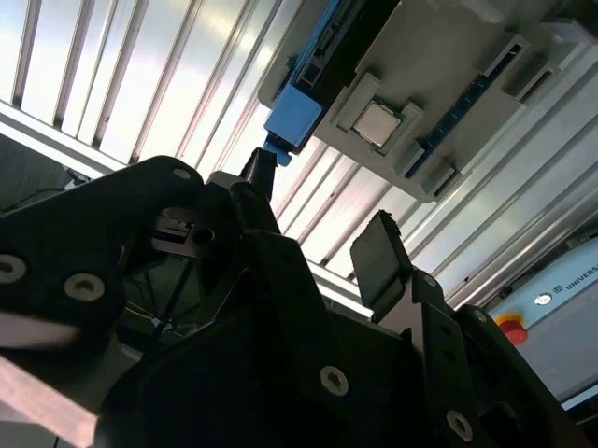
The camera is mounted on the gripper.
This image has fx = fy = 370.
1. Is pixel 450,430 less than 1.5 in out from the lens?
No
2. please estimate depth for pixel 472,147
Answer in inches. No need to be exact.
I'd say 14 in.
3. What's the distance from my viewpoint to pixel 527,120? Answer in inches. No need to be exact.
Pixel 527,120 sits about 14 in away.
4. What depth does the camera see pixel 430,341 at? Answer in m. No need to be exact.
It's about 0.09 m away.
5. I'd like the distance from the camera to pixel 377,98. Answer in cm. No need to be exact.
Pixel 377,98 sits about 33 cm away.
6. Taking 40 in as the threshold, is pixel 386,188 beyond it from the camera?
No
